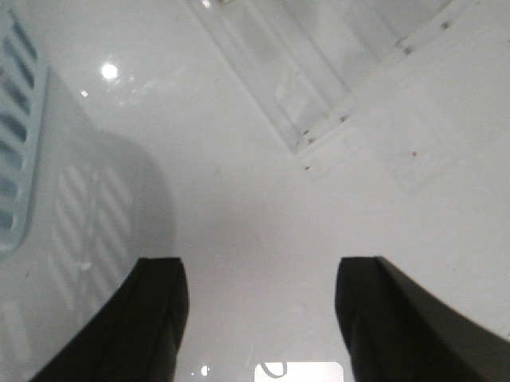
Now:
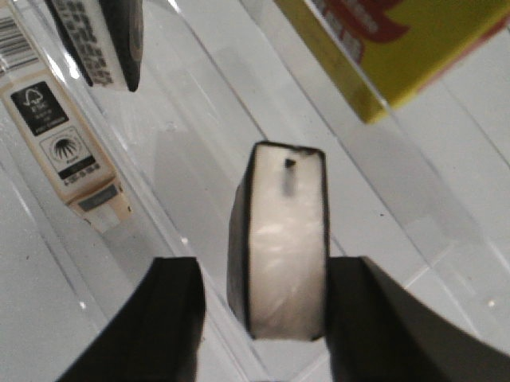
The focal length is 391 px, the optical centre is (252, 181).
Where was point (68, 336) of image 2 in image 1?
[203, 77]
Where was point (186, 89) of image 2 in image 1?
out of view
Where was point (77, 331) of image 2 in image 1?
[209, 74]
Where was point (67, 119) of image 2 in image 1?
out of view
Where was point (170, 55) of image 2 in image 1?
out of view
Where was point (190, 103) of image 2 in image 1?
out of view
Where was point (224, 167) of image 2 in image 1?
out of view
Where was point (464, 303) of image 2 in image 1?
[506, 69]
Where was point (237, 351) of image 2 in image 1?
[321, 92]
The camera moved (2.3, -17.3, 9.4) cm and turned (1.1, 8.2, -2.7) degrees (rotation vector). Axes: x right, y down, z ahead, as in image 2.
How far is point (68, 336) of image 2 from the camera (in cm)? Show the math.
In image 1: (203, 77)
Lens distortion: small
With the camera's turn undone = (203, 77) rotated by (-1.1, -8.2, 2.7) degrees = (150, 79)
Disparity in y = 79 - 336 = -257 px
Pixels from centre = 79 - 181 = -102 px
Depth = (focal length · move down - pixels from centre · move ahead) / disparity = (391 · (-17.3) - (-102) · 9.4) / (-257) = (-6764.3 - (-958.8)) / (-257) = -5805.5 / (-257) = 22.6 cm
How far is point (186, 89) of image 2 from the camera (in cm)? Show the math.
In image 1: out of view, so can't triangulate
Estimated depth ≈ 28.3 cm
